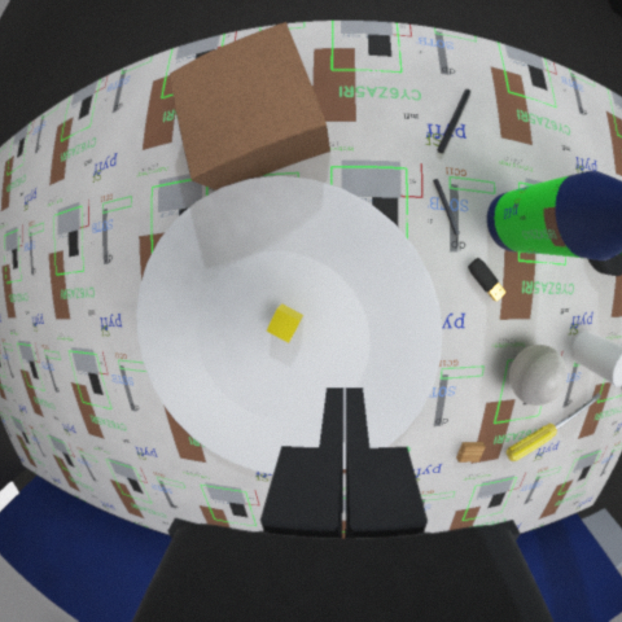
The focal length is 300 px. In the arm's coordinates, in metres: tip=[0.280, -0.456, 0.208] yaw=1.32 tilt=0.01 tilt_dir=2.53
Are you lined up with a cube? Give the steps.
Cube: at (284, 323)
Spot straight below the gripper: (344, 333)
Offset right in the picture ~ -0.045 m
Offset up in the picture ~ 0.014 m
Picture right, in the arm's axes = (cos(yaw), sin(yaw)) = (cos(1.32), sin(1.32)) = (0.248, 0.969)
Picture up, in the arm's axes = (-sin(yaw), cos(yaw)) = (-0.969, 0.248)
Move = offset right * picture right + offset up * picture up = -0.045 * (0.248, 0.969) + 0.014 * (-0.969, 0.248) = (-0.025, -0.040) m
Goal = tip + move = (0.280, -0.456) + (-0.025, -0.040) = (0.255, -0.496) m
Length of the move = sqrt((-0.025)**2 + (-0.040)**2) = 0.047 m
Lined up (within 0.02 m)? 0.047 >= 0.02, so no
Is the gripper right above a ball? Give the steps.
Ball: at (538, 375)
Spot straight below the gripper: (344, 333)
Offset right in the picture ~ 0.160 m
Offset up in the picture ~ -0.026 m
Picture right, in the arm's axes = (cos(yaw), sin(yaw)) = (cos(1.32), sin(1.32)) = (0.248, 0.969)
Picture up, in the arm's axes = (-sin(yaw), cos(yaw)) = (-0.969, 0.248)
Move = offset right * picture right + offset up * picture up = 0.160 * (0.248, 0.969) + (-0.026) * (-0.969, 0.248) = (0.065, 0.149) m
Goal = tip + move = (0.280, -0.456) + (0.065, 0.149) = (0.345, -0.307) m
Length of the move = sqrt(0.065**2 + 0.149**2) = 0.163 m
Lined up (within 0.02 m)? 0.163 >= 0.02, so no
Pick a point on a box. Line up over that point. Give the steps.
Box: at (248, 109)
Spot straight below the gripper: (344, 333)
Offset right in the picture ~ -0.063 m
Offset up in the picture ~ 0.166 m
Picture right, in the arm's axes = (cos(yaw), sin(yaw)) = (cos(1.32), sin(1.32)) = (0.248, 0.969)
Picture up, in the arm's axes = (-sin(yaw), cos(yaw)) = (-0.969, 0.248)
Move = offset right * picture right + offset up * picture up = -0.063 * (0.248, 0.969) + 0.166 * (-0.969, 0.248) = (-0.176, -0.020) m
Goal = tip + move = (0.280, -0.456) + (-0.176, -0.020) = (0.104, -0.476) m
Length of the move = sqrt((-0.176)**2 + (-0.020)**2) = 0.177 m
Lined up to begin with (within 0.02 m)? 0.177 >= 0.02, so no
